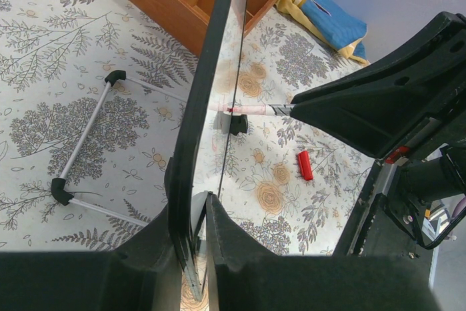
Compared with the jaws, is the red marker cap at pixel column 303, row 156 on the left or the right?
Right.
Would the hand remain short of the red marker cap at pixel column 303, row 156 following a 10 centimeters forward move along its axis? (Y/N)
Y.
